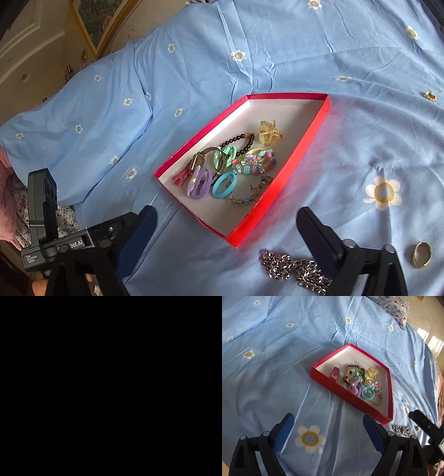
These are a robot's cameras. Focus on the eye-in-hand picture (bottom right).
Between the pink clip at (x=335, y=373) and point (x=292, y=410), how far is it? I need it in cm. I'd say 13 cm.
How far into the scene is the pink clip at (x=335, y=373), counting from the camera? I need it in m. Estimated at 0.22 m.
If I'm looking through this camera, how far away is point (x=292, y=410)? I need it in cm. Somewhere near 14 cm.
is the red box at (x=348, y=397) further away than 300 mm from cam No
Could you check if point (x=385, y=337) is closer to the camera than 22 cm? No
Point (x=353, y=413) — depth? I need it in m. Looks like 0.18 m.
